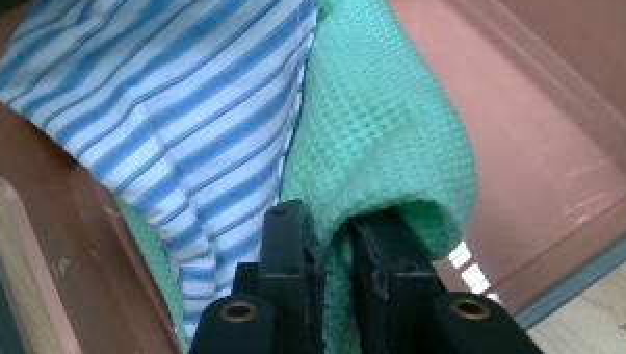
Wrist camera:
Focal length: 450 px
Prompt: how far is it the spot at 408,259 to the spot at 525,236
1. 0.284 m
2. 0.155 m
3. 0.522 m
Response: 2.

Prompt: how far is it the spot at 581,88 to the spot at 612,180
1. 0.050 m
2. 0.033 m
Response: 1.

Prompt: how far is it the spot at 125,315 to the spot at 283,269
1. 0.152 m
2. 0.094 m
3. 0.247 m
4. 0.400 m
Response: 1.

